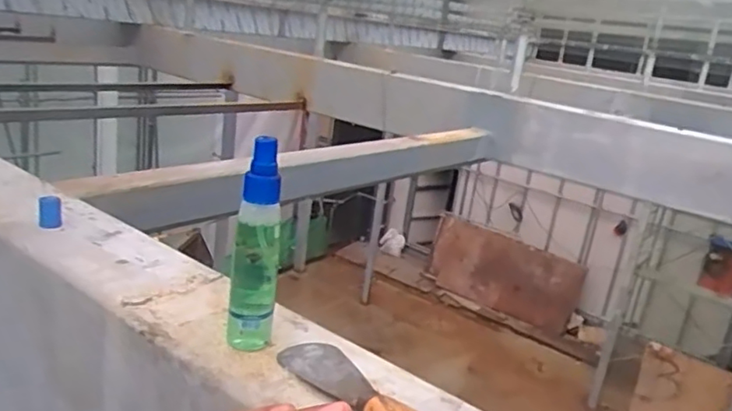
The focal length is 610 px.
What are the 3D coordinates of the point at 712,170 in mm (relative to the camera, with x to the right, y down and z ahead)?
(1047, -107, 1827)

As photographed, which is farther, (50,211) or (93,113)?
(93,113)

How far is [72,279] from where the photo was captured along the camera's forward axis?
1.492 ft

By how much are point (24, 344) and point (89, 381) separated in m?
0.113

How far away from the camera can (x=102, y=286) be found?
447mm

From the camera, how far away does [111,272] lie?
46.7 centimetres

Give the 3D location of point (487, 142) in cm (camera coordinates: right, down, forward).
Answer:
(43.3, -22.3, 215.2)

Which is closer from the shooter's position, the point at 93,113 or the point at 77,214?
the point at 77,214

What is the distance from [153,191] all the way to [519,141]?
1.352 m

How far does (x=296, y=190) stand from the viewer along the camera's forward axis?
149.8 centimetres

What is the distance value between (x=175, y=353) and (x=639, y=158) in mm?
1901

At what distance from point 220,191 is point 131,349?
2.796 feet

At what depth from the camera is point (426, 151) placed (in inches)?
73.71

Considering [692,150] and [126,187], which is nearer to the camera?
[126,187]

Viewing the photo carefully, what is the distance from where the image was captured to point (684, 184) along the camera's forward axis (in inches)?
75.89

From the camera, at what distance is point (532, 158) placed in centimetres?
216.8

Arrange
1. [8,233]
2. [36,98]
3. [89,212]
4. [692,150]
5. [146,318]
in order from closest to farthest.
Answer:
[146,318]
[8,233]
[89,212]
[692,150]
[36,98]

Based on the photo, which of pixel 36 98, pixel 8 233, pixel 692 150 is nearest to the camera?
pixel 8 233

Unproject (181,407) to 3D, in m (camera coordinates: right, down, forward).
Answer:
(-0.117, 0.129, 0.385)

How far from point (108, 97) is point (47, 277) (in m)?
2.271

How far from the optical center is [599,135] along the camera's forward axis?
6.645 feet

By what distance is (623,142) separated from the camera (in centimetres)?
199.0

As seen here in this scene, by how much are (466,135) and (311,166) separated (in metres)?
0.843
